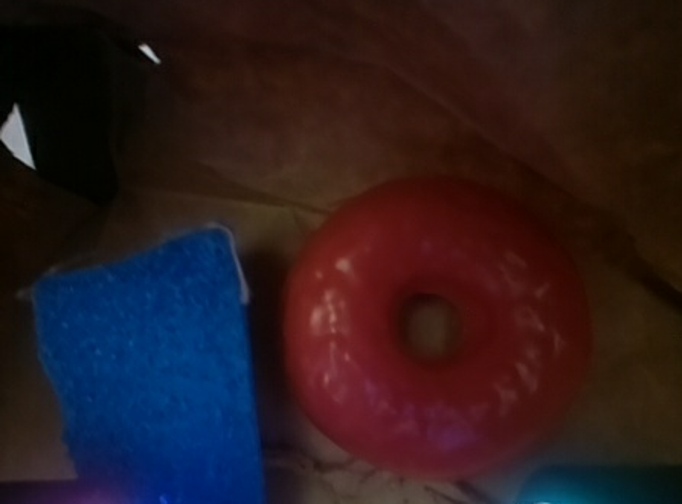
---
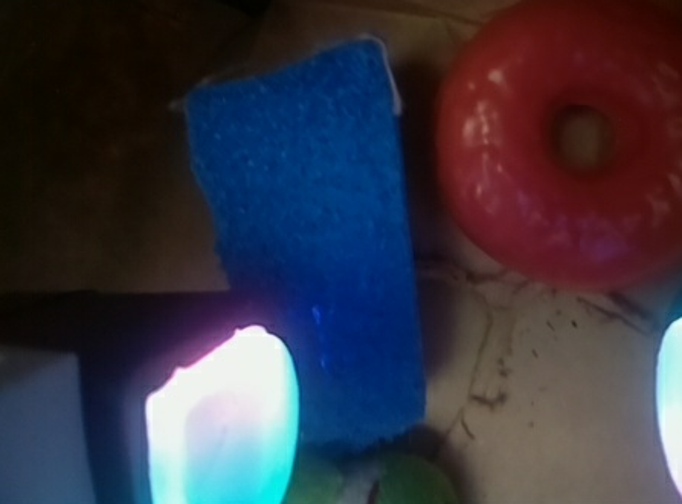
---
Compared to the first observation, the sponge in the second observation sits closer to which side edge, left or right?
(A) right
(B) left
A
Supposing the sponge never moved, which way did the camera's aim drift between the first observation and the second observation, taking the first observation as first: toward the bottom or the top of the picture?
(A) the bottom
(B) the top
A
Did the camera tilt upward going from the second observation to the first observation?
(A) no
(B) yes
B
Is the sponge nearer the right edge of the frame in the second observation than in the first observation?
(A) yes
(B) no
A
